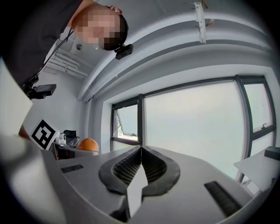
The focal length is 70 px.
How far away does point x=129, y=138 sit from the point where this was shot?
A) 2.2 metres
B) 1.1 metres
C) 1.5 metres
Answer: C
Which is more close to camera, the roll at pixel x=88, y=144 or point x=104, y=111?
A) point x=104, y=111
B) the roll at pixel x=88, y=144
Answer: B
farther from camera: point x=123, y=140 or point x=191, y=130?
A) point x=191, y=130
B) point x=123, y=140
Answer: B
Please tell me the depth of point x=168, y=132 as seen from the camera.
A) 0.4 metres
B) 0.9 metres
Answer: B
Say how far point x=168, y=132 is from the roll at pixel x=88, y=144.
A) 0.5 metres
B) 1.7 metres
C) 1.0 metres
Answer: C
